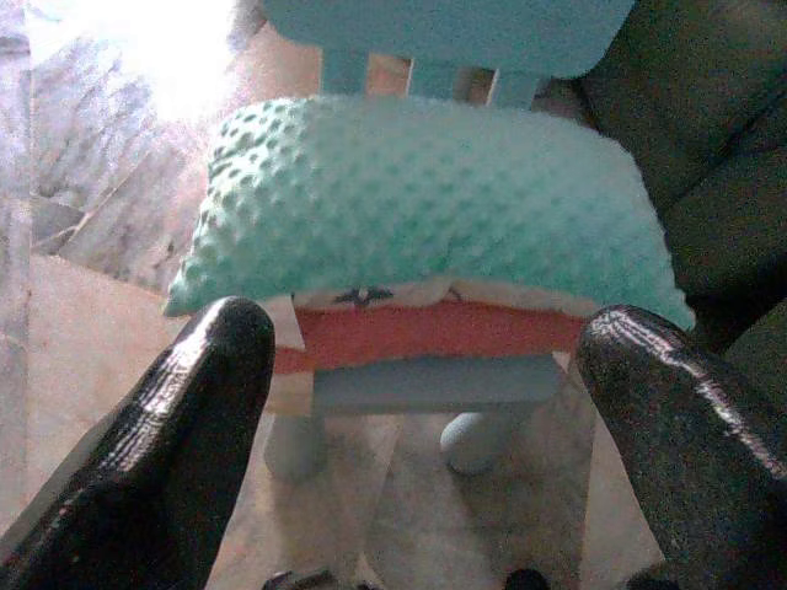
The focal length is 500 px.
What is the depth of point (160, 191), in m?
0.970
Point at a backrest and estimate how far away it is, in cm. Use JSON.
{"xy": [525, 39], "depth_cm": 51.4}
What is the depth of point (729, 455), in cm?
6.5
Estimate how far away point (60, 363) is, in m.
0.777
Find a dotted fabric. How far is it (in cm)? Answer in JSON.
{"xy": [337, 191], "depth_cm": 38.8}
